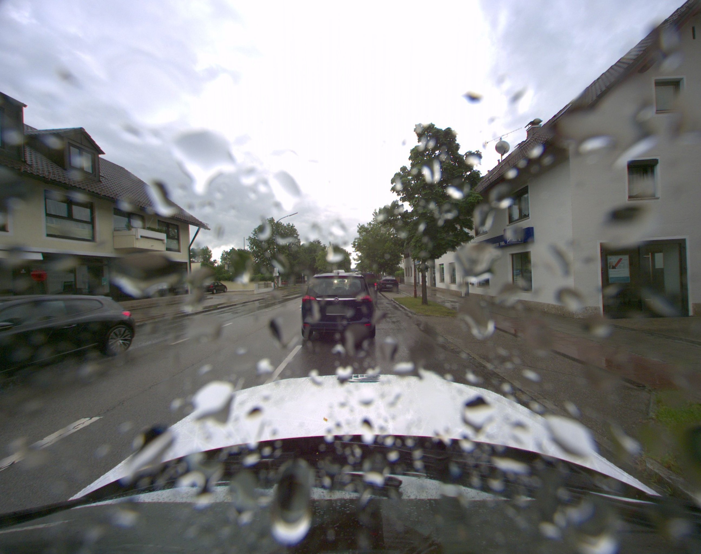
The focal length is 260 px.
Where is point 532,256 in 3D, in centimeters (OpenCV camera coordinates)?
(677, -72, 1001)

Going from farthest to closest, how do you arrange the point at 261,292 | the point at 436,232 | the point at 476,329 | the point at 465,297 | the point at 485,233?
the point at 261,292 > the point at 465,297 > the point at 485,233 > the point at 436,232 > the point at 476,329

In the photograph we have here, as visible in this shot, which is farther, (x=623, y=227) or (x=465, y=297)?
(x=465, y=297)

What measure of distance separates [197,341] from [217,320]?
3.93 metres

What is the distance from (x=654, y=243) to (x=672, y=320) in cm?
236

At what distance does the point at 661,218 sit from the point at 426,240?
7.62 metres

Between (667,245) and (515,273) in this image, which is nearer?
(667,245)

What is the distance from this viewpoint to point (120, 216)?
1631cm

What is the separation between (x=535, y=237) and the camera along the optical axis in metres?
9.85

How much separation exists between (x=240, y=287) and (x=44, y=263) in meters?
22.2

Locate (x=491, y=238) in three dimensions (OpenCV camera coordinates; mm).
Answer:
(6702, -1808, 12906)

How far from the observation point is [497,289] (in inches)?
510

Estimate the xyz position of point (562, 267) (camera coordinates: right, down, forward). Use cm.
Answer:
(672, -26, 852)

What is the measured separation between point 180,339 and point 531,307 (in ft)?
39.3

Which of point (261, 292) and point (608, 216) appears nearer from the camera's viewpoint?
point (608, 216)

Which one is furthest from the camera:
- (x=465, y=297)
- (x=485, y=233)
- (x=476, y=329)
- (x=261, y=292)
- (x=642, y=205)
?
(x=261, y=292)

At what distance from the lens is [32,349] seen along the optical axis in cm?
420

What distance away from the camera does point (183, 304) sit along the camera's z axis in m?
17.2

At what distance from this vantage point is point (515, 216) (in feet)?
37.5

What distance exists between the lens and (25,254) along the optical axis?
10.5 m

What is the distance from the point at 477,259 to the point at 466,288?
277 centimetres

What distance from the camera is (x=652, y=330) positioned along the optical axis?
612 centimetres

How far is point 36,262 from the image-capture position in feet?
38.5
